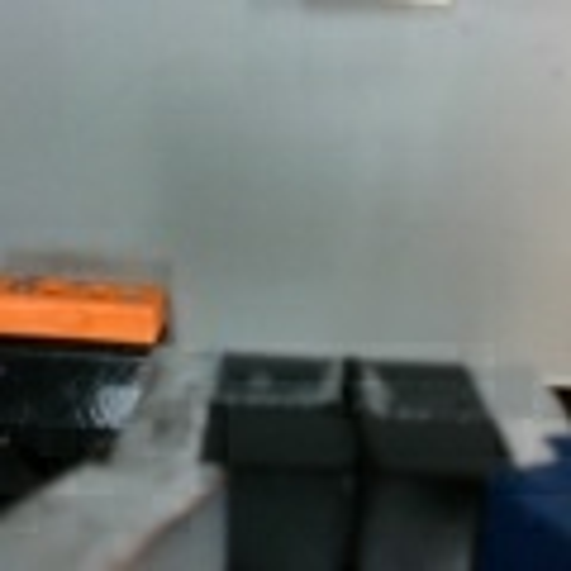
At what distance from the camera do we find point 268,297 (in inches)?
9.96

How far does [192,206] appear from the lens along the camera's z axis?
0.785ft

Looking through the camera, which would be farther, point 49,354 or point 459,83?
point 49,354

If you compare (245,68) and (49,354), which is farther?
(49,354)

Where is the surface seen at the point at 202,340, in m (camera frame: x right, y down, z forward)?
(-0.039, 0.012, 0.261)

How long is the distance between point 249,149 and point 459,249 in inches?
3.03

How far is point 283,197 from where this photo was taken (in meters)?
0.237

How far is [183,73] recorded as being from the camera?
22.1 centimetres

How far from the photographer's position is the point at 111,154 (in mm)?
232

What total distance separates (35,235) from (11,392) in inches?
2.17

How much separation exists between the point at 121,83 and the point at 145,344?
0.085 m

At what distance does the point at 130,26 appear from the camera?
216mm

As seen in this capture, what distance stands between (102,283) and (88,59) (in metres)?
0.074

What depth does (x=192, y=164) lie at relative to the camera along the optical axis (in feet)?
0.764

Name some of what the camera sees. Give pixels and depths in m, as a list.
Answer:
- orange block (78, 311): 0.244 m

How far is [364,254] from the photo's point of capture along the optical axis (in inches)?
9.63

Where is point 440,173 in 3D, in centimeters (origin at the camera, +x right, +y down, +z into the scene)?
(4.2, -4.3, 23.2)
